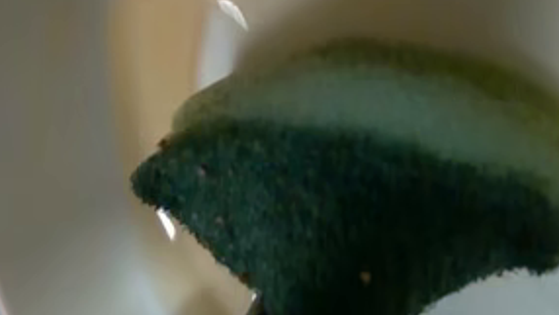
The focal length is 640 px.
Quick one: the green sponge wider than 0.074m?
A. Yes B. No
B
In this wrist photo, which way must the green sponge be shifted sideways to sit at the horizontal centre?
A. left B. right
A
